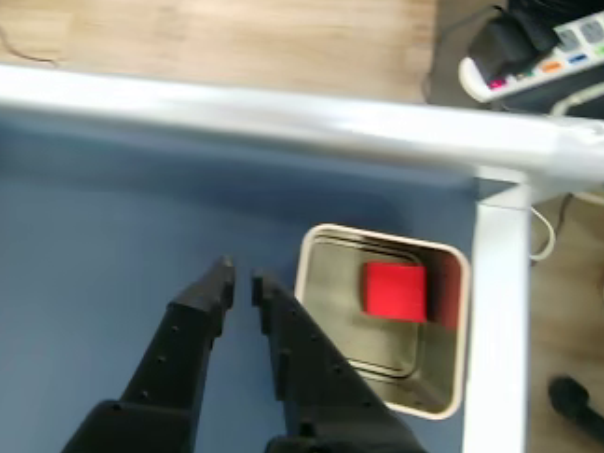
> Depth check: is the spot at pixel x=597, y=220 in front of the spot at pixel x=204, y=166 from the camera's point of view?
nope
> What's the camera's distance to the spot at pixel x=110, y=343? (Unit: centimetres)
It's about 31.7 cm away.
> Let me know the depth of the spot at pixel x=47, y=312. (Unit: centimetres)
Looks like 31.7 cm.
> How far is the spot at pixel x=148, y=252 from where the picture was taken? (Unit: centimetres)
Estimated at 32.3 cm.
